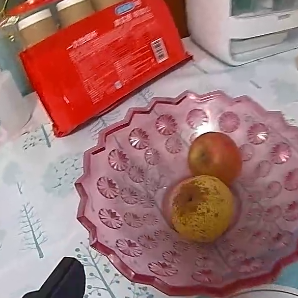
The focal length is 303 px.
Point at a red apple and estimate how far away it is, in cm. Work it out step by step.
Pixel: (214, 157)
Endpoints: (189, 149), (242, 164)
Size in the image = √((242 − 189)² + (164 − 149)²) = 55 px
True size ≈ 6.7 cm
Depth = focal length × true size / size in the image = 303 × 6.7 / 55 = 36.9 cm
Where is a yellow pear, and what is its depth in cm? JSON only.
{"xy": [202, 208], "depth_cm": 30.7}
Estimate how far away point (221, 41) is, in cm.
51.3
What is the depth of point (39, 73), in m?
0.382
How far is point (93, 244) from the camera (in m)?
0.275
